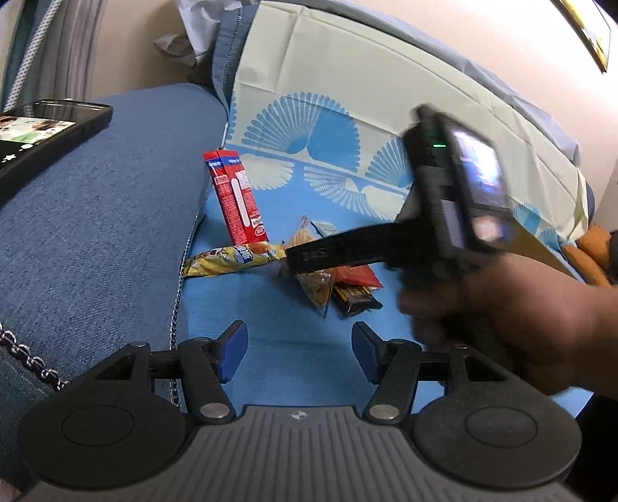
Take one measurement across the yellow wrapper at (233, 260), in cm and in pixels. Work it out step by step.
True size: about 2.9 cm
Opposite edges: (230, 245), (235, 271)
Size in pixels = sqrt((235 - 230)^2 + (271 - 245)^2) = 26 px
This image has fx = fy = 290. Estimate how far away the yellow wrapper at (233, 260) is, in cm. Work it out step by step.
Depth = focal length * true size / size in pixels = 290 * 2.9 / 26 = 32.3 cm
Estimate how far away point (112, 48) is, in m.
0.531
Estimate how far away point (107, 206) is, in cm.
11.2
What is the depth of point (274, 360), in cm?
24.3
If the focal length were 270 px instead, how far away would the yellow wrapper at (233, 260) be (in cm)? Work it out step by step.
Depth = focal length * true size / size in pixels = 270 * 2.9 / 26 = 30.1 cm
